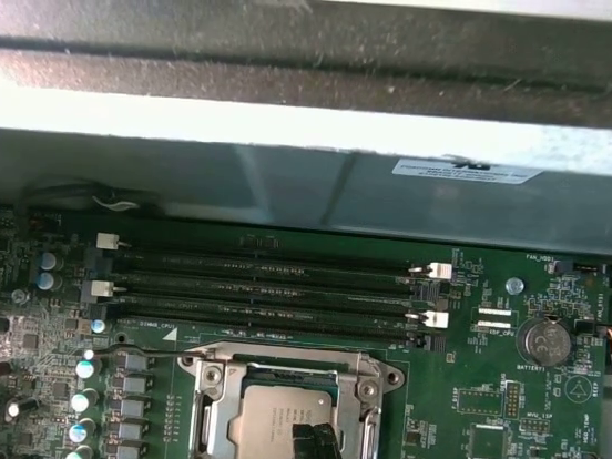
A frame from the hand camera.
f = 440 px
What's the grasp width for the coin battery?
2.3 cm
Give the depth of the coin battery relative to the camera.
19.2 cm
Give me the direct distance from the coin battery at pixel x=543, y=343 to the cpu cover at pixel x=214, y=397.
14.8 cm
